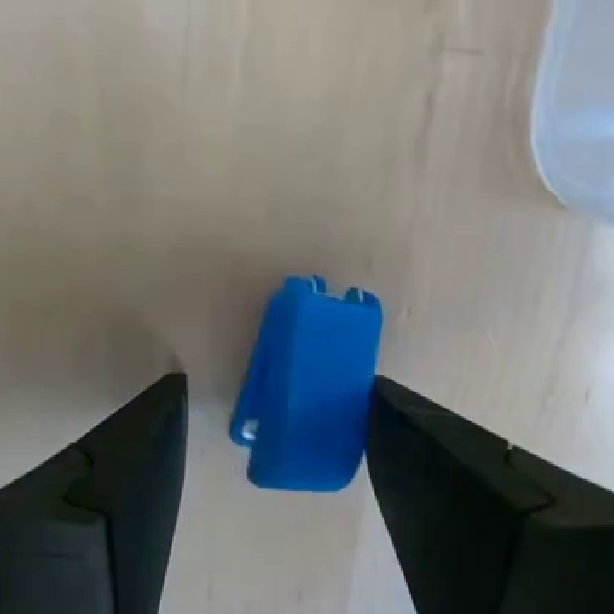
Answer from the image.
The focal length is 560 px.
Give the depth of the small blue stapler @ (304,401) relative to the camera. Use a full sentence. The range from the camera to the small blue stapler @ (304,401) is 3.9 inches.
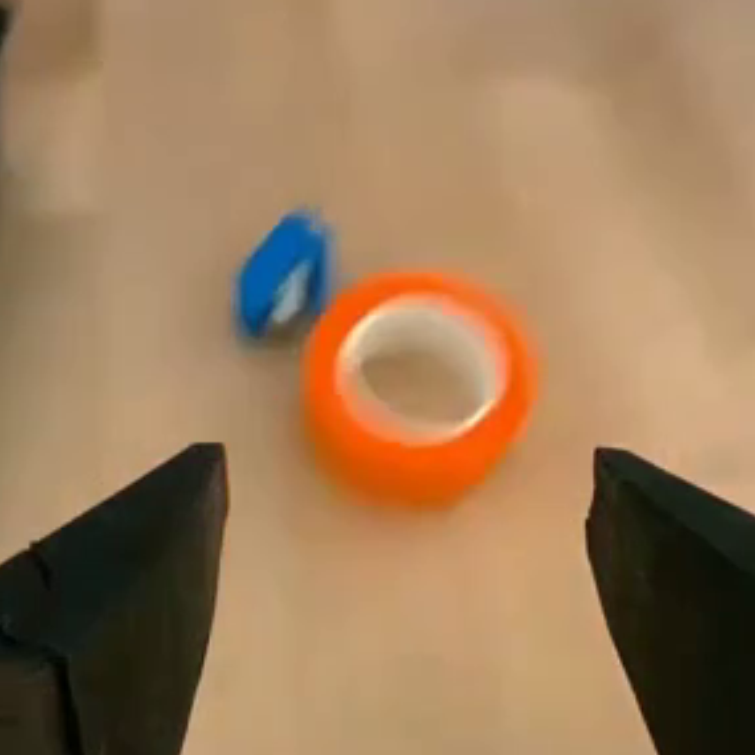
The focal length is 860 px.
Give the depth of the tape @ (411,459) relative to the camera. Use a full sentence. The range from the camera to the tape @ (411,459) is 8.7 inches.
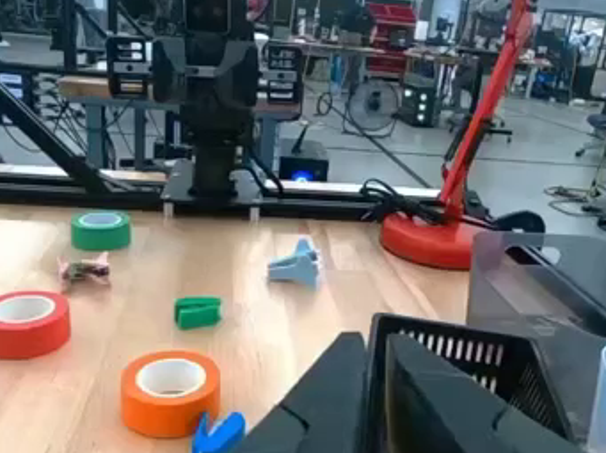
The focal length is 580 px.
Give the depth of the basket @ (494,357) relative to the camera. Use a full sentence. The range from the camera to the basket @ (494,357) is 15.7 inches.
